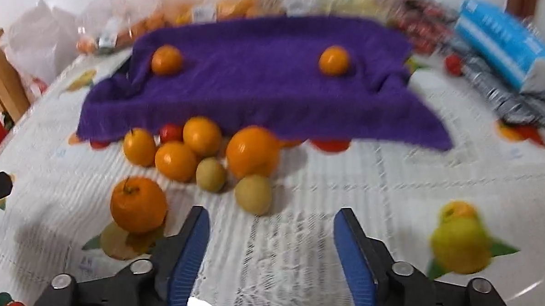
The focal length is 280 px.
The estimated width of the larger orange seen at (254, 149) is 4 centimeters.
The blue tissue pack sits 26 centimeters from the camera.
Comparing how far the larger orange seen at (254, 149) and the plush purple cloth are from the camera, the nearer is the larger orange.
